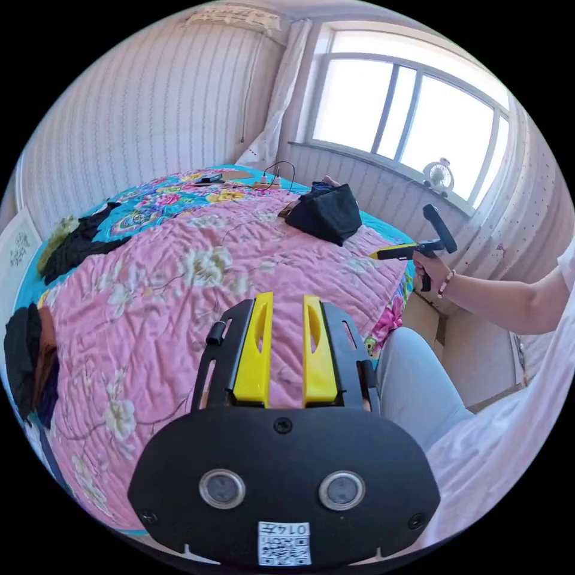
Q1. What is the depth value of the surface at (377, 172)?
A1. The distance between the lens and the surface at (377, 172) is 1.127 m.

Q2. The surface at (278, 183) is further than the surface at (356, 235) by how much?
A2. How much farther the surface at (278, 183) is than the surface at (356, 235) from the camera: 0.318 m.

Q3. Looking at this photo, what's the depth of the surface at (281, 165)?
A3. The camera is separated from the surface at (281, 165) by 1.694 m.

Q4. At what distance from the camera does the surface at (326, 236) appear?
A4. The range from the camera to the surface at (326, 236) is 0.611 m.

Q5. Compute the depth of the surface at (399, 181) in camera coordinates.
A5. From the viewpoint of this photo, the surface at (399, 181) is 1.044 m away.

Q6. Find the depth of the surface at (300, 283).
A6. The surface at (300, 283) lies at roughly 0.439 m from the camera.

